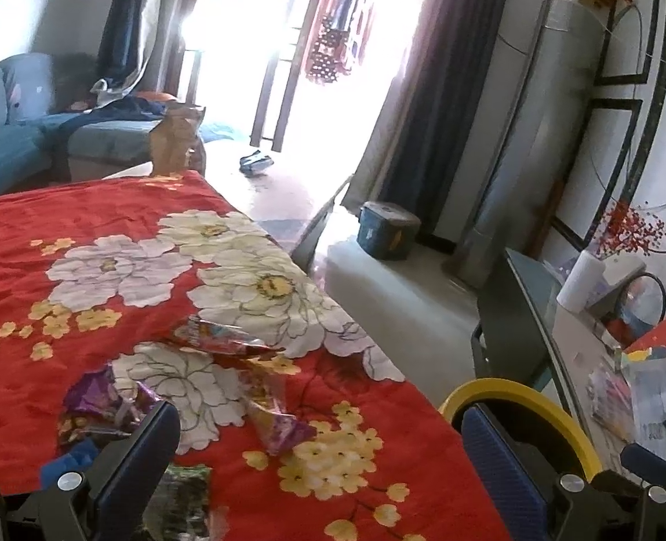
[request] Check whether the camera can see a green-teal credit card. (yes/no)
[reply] no
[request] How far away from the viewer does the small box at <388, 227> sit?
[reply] 72.7 inches
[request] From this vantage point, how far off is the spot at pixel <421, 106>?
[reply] 71.5 inches
